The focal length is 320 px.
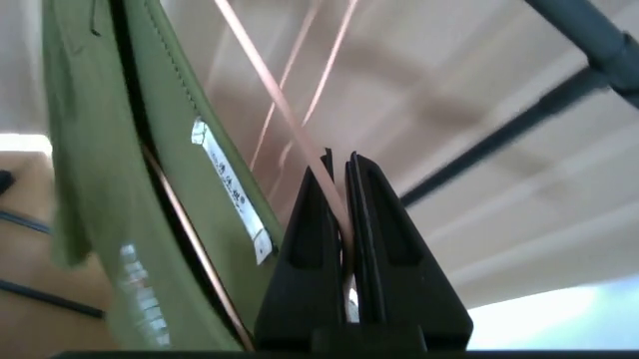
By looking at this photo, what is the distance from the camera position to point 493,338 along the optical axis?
40.61 inches

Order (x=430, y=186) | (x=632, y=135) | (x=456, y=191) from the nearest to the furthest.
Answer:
(x=430, y=186) → (x=632, y=135) → (x=456, y=191)

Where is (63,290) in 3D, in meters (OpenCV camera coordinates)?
(-0.649, 0.280, 0.810)

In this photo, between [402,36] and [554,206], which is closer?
[402,36]

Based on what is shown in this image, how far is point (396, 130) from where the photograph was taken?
61.8cm

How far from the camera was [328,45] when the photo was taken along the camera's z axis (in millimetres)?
504

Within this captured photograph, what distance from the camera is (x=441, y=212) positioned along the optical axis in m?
0.829

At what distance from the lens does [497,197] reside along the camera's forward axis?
745mm

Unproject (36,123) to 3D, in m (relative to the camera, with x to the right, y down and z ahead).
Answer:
(-0.651, -0.135, 0.732)

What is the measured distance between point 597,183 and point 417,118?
40.1cm

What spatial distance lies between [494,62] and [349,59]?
0.218 m

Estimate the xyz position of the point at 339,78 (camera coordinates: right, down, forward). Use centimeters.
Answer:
(3.9, -17.7, 55.0)

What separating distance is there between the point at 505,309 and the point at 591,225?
1.404ft

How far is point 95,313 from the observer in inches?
32.54

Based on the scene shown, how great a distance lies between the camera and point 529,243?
32.35 inches

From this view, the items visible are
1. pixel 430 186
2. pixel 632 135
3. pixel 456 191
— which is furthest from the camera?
pixel 456 191

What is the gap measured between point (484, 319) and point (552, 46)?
36.67 inches

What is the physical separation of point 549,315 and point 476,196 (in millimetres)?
464

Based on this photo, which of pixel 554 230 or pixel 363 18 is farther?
pixel 554 230

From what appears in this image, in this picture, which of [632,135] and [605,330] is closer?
[632,135]

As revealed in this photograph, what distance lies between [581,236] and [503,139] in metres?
0.646

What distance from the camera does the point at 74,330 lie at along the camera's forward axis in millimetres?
796

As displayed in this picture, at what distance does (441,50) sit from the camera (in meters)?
0.474
